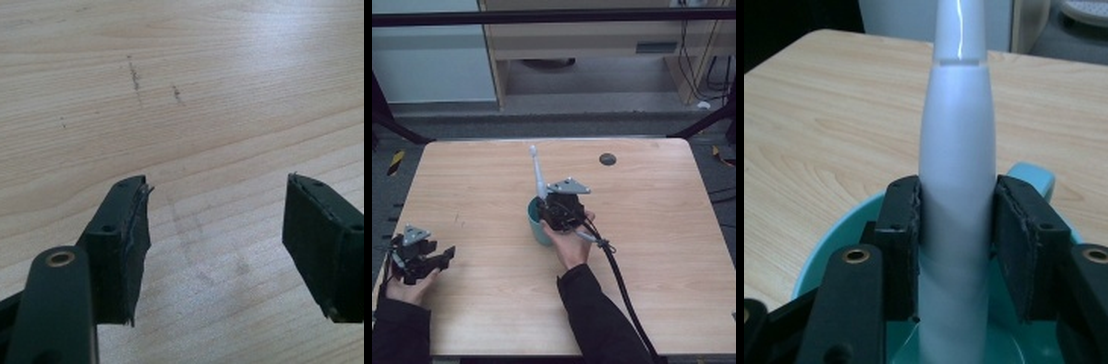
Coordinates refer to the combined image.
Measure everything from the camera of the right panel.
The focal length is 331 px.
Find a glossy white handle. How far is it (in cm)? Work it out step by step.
Position in the image: (956, 175)
Edges: (920, 182), (995, 182)
Apparent size = 995 − 920 = 75 px
True size ≈ 2.1 cm
Depth = focal length × true size ÷ apparent size = 331 × 2.1 ÷ 75 = 9.3 cm
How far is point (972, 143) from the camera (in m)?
0.089
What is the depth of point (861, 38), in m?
0.449
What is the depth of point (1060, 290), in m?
0.073
